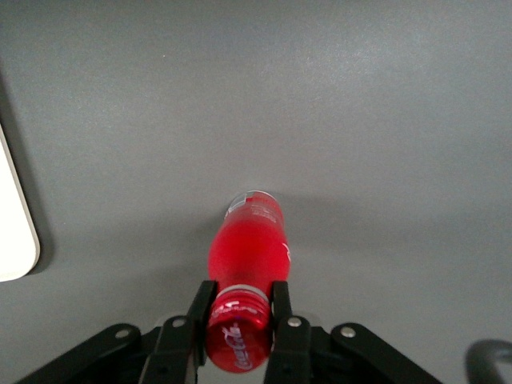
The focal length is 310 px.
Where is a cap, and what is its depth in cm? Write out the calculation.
Location: (238, 330)
Endpoints: (206, 330), (271, 330)
Size in the image = 271 − 206 = 65 px
Actual size ≈ 2.4 cm
Depth = focal length × actual size ÷ size in the image = 310 × 2.4 ÷ 65 = 11.4 cm
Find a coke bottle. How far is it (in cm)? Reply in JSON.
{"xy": [250, 252], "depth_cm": 15.4}
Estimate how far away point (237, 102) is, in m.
0.273
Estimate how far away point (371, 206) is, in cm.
28.9
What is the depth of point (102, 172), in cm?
28.5
